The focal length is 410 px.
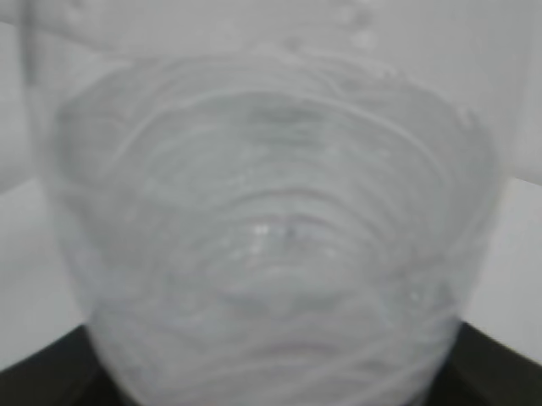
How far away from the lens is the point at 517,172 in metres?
0.41

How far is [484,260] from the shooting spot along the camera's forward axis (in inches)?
12.41

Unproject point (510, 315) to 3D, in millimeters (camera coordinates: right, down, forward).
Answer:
(155, 84, 274)

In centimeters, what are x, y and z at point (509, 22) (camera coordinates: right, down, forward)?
(20.1, -14.1, 35.6)

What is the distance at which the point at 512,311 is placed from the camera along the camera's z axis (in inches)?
10.88

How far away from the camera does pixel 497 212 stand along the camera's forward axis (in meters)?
0.36

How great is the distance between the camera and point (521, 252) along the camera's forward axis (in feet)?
1.06

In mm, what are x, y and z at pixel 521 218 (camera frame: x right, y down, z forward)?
(211, 26, 356)

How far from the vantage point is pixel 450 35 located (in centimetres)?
37.6

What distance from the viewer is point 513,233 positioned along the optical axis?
34.1 centimetres

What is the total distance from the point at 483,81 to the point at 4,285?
422mm

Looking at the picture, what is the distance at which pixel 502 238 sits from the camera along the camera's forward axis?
0.34m

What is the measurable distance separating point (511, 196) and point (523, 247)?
0.07 meters

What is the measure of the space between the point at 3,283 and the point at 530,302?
14.08 inches

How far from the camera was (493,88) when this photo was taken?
38.4 centimetres
